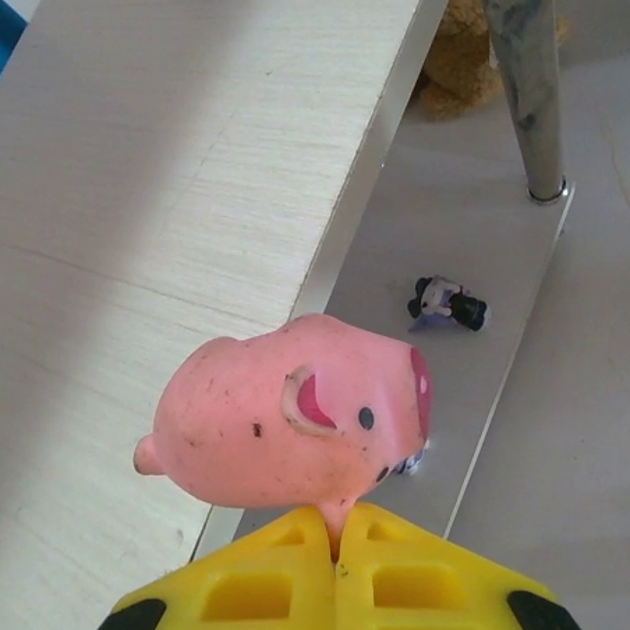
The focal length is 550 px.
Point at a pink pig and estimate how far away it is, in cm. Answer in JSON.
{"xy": [297, 414], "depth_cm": 8.3}
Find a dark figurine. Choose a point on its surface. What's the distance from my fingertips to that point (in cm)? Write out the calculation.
Where the fingertips would meet: at (337, 537), depth ≈ 9.4 cm
Dark figurine: at (443, 303), depth ≈ 39.9 cm
Forward = object depth − fingertip depth = 39.9 − 9.4 = 30.5 cm
Right of the fingertips ≈ 8.2 cm
Down from the fingertips ≈ -5.7 cm
Straight-line distance = √(forward² + right² + down²) = √(30.5² + 8.2² + (-5.7)²) = 32.1 cm
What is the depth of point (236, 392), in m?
0.087
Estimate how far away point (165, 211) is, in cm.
18.0
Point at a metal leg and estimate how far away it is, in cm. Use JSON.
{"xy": [520, 24], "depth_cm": 28.9}
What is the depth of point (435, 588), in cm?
7.0
